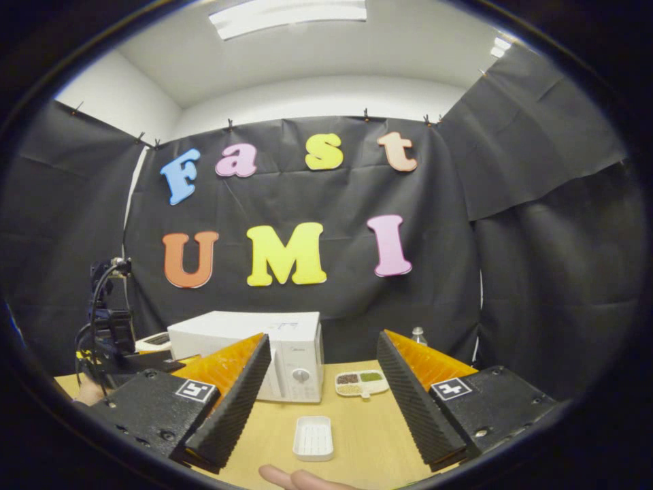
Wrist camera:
The surface at (166, 153) is farther from the camera than the surface at (492, 188) by 243mm.
The camera's distance to the surface at (398, 393) comes out to 91mm.
Judging by eye, the surface at (239, 348) is 117mm from the camera.
The Euclidean distance from the surface at (239, 348) to the surface at (166, 153) measures 1502mm.
Comparing the surface at (425, 205) with the surface at (354, 115), the nearer to the camera is the surface at (425, 205).
The camera's distance to the surface at (164, 152) comes out to 995mm.
A string stretched from the surface at (164, 152) to the surface at (425, 205) would measure 1586mm.
The 3D distance between the surface at (398, 393) and the surface at (492, 188) comes to 1050mm.
